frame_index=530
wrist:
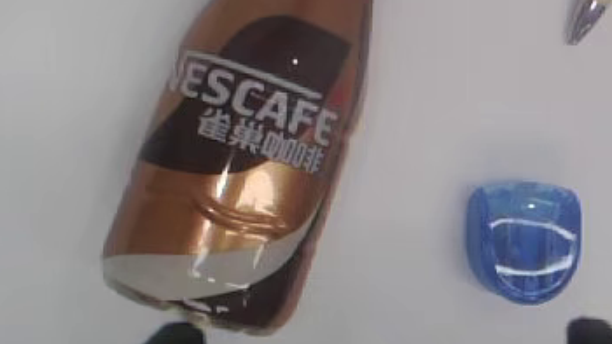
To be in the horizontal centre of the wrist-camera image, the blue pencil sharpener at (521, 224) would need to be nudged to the left.
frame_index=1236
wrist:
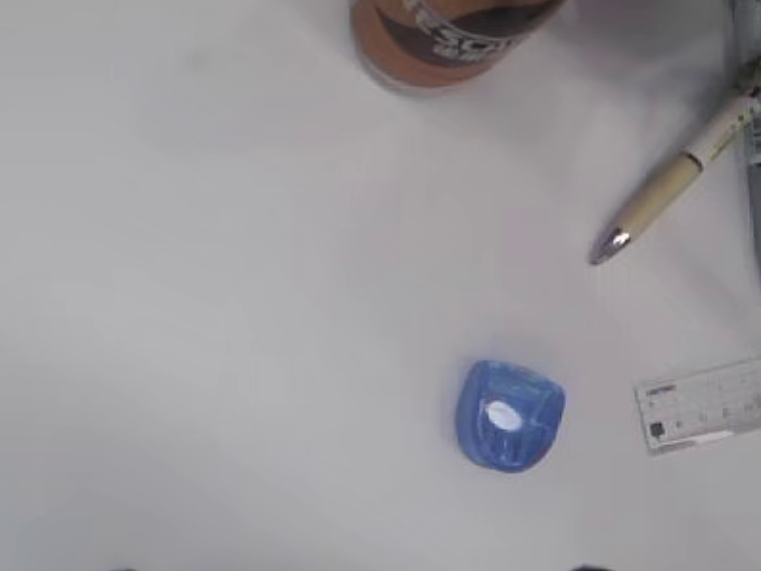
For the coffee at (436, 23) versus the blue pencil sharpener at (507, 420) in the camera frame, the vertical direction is up.
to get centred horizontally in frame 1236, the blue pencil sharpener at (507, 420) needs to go left.
